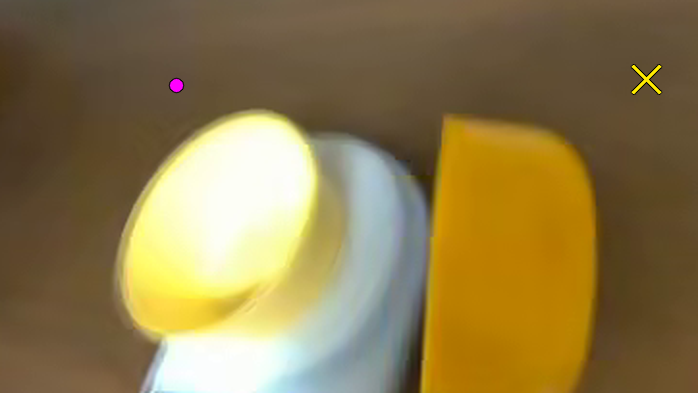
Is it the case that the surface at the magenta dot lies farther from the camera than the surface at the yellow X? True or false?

true

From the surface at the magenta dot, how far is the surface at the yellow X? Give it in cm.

40.5

